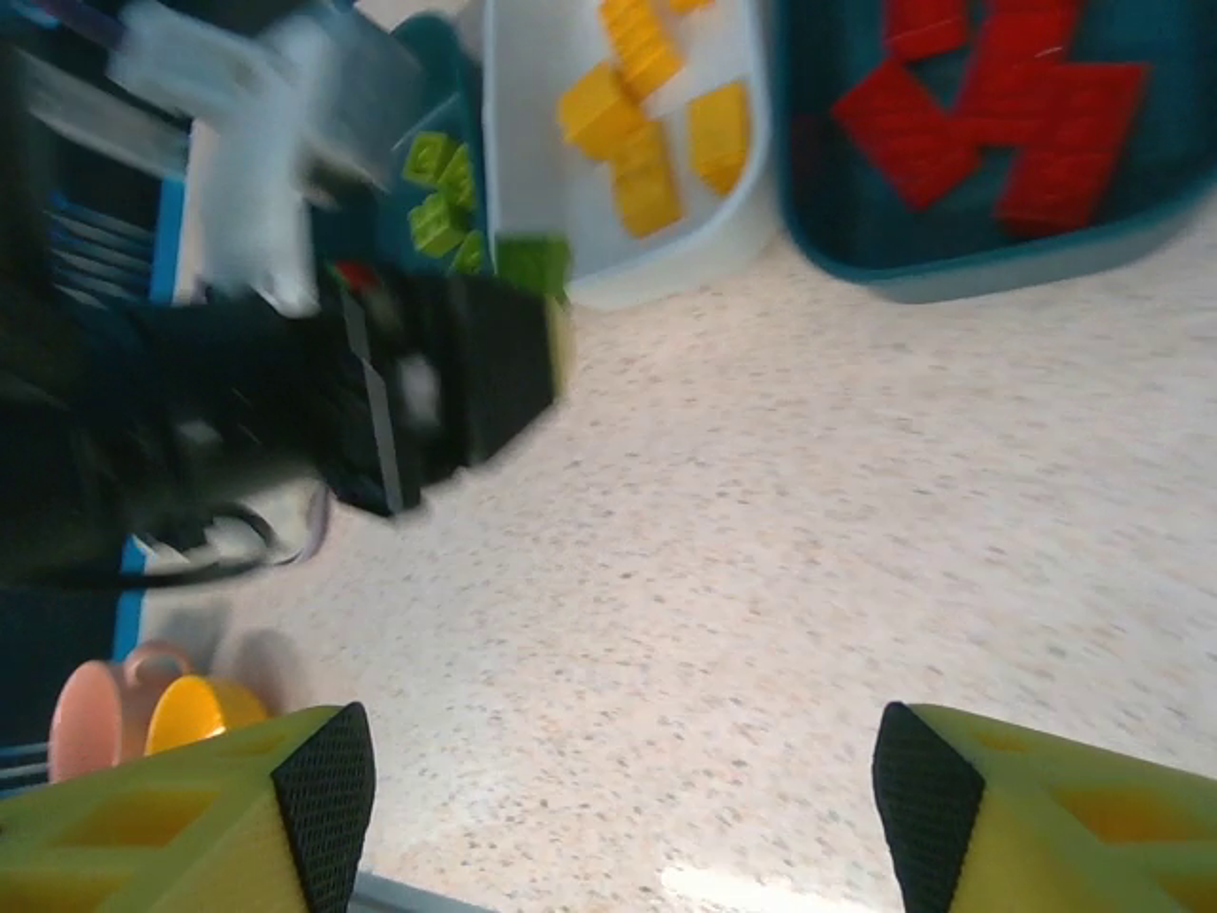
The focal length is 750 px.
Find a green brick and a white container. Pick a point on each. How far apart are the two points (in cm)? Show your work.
Green brick: at (438, 223), depth ≈ 50.6 cm
White container: at (542, 42), depth ≈ 46.4 cm
Gap across the image ≈ 12.5 cm
Depth gap = 50.6 − 46.4 = 4.2 cm
Distance = √(gap across the image² + depth gap²) = √(12.5² + 4.2²) = 13.2 cm
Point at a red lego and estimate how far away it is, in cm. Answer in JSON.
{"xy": [888, 115], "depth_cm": 33.5}
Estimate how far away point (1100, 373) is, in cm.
29.5
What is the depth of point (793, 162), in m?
0.318
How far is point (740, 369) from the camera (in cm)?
38.6
